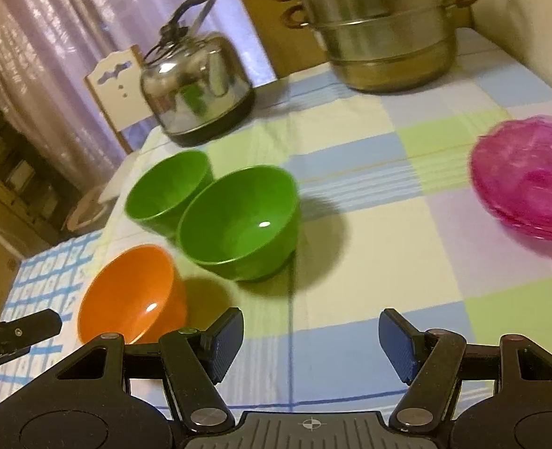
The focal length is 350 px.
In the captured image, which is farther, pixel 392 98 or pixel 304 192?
pixel 392 98

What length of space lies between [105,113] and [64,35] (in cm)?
51.5

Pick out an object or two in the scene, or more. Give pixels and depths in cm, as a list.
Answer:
- pink plates (549, 184): 30.1 cm
- green bowls (167, 191): 56.0 cm
- orange bowl (131, 296): 42.8 cm

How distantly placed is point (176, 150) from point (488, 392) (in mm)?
713

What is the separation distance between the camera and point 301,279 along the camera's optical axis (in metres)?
0.382

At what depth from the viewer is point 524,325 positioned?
0.786 ft

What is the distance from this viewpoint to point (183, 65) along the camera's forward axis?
0.608 metres

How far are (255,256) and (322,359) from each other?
0.116 m

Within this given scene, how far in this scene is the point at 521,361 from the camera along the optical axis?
0.228ft

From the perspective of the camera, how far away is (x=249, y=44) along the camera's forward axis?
1.506m

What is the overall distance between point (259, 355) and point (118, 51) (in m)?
1.704

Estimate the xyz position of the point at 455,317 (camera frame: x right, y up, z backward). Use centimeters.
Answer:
(15.8, -8.3, -27.7)

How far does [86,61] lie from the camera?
1518mm

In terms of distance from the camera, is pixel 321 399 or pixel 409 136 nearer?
pixel 321 399

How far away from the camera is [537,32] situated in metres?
0.401

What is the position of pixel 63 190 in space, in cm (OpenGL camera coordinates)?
(-151.9, 24.7, -217.5)

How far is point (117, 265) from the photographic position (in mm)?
419

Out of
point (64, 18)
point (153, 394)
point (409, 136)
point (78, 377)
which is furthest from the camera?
point (64, 18)
